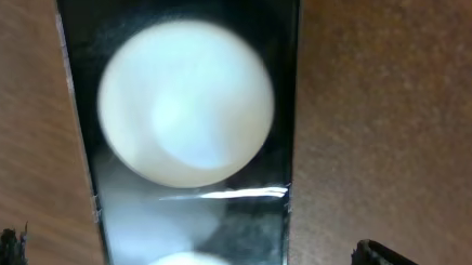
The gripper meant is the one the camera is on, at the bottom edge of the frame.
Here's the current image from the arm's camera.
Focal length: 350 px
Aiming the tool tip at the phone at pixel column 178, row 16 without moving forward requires zero centimetres left and six centimetres up.
